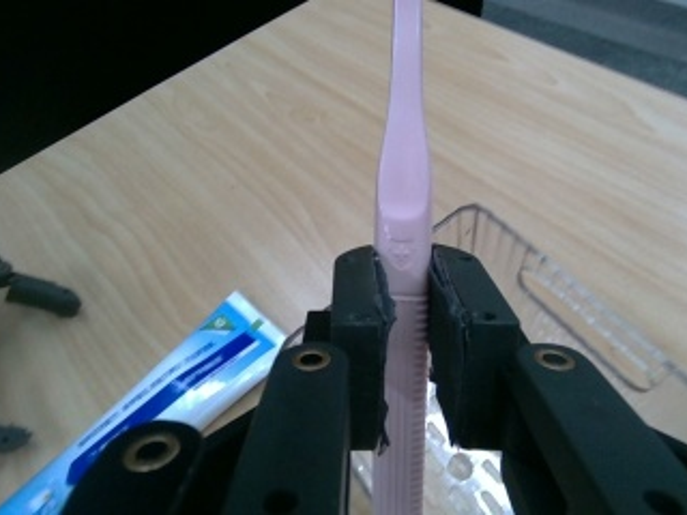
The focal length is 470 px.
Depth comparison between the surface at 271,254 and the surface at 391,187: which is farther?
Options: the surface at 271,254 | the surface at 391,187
the surface at 271,254
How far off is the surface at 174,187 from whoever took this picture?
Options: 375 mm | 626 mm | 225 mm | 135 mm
375 mm
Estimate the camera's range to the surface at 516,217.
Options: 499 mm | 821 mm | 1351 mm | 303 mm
303 mm
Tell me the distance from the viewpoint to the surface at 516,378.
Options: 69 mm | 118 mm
69 mm
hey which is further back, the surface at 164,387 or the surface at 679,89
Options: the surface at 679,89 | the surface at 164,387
the surface at 679,89
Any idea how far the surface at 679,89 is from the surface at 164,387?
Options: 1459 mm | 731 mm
1459 mm
